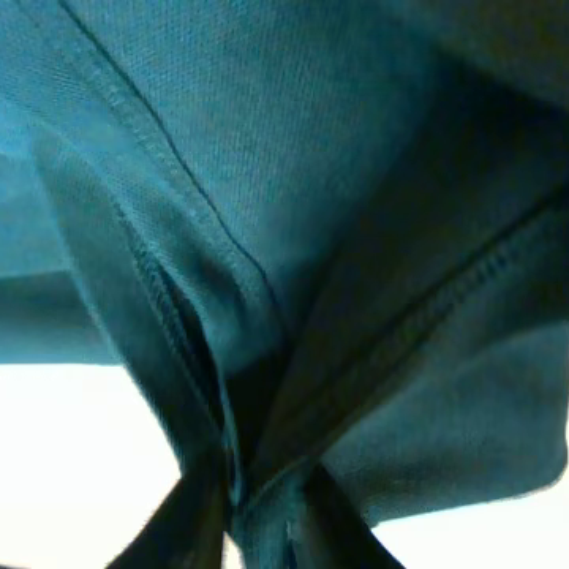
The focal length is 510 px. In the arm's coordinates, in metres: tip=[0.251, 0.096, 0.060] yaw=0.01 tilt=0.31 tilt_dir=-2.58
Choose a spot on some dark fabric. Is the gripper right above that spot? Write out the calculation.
Dark fabric: pixel (296, 204)
Where the gripper would land: (283, 380)
Gap right in the picture: about -0.002 m
Gap up in the picture: about 0.037 m
Picture right, in the arm's axes = (cos(yaw), sin(yaw)) = (cos(0.01), sin(0.01)) = (1.000, 0.010)
Picture up, in the arm's axes = (-sin(yaw), cos(yaw)) = (-0.010, 1.000)
Move = gap right * picture right + gap up * picture up = -0.002 * (1.000, 0.010) + 0.037 * (-0.010, 1.000) = (-0.002, 0.037) m
Goal = tip + move = (0.251, 0.096) + (-0.002, 0.037) = (0.249, 0.133) m
Distance to move = sqrt((-0.002)^2 + 0.037^2) = 0.037 m
Lined up (within 0.02 m)? 0.037 >= 0.02, so no
